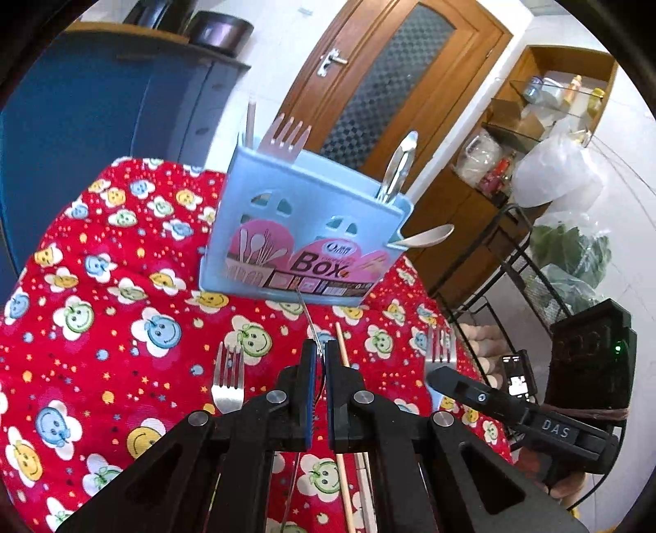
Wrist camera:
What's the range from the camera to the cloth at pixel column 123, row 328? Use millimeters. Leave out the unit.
140
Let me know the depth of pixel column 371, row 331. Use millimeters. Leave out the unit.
274
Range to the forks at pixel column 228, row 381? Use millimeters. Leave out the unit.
168
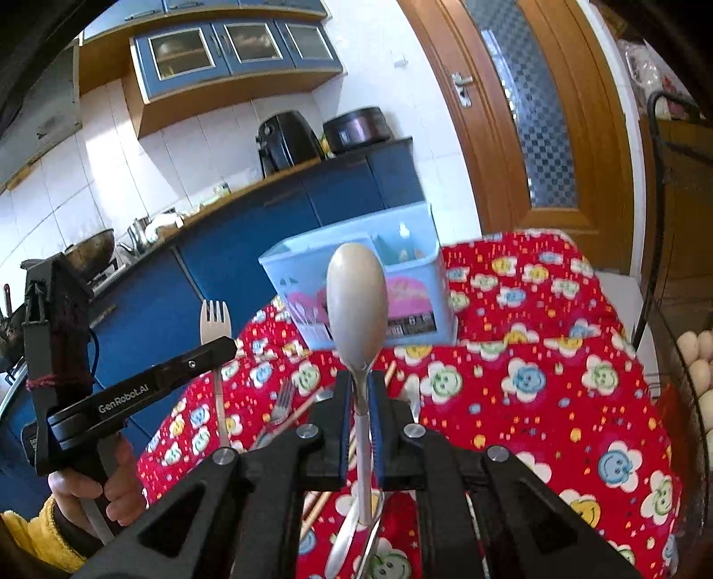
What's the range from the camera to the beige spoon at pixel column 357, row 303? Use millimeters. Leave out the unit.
99
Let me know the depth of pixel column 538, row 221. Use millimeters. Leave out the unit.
1074
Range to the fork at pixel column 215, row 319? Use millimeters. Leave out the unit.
199
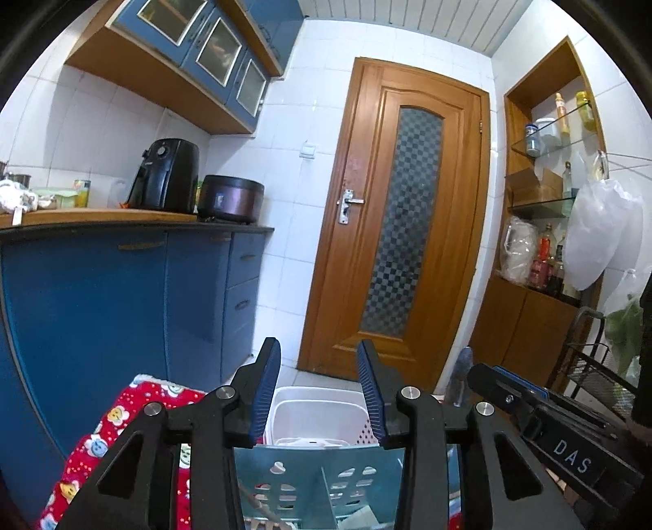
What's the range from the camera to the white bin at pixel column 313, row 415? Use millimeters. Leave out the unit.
282
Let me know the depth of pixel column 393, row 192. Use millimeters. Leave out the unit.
1202
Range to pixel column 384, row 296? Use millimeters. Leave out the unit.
1301
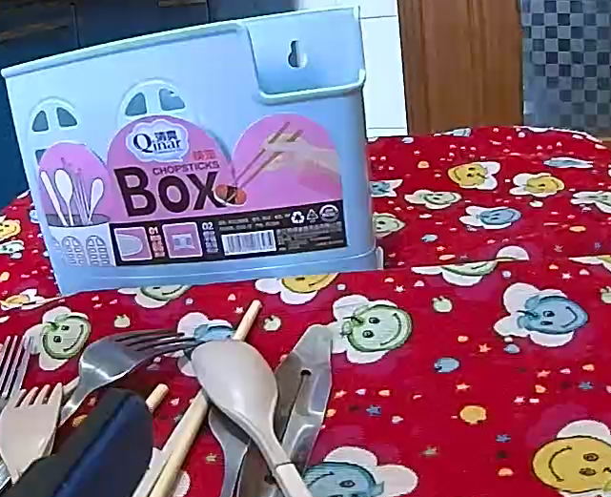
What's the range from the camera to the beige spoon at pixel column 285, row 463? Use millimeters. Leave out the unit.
168
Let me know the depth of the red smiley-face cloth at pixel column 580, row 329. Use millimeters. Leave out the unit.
213
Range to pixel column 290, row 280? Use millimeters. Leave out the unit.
278
